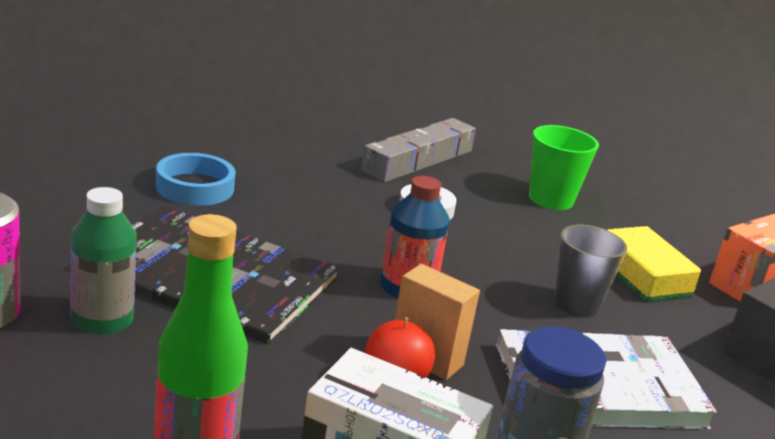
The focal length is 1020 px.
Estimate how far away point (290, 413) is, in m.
0.867
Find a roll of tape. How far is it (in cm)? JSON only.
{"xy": [191, 189], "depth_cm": 116.3}
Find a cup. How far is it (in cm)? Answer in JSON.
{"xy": [559, 165], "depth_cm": 126.8}
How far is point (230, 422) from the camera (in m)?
0.711
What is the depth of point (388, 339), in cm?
89.4
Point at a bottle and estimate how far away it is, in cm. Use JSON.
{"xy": [415, 233], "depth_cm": 102.1}
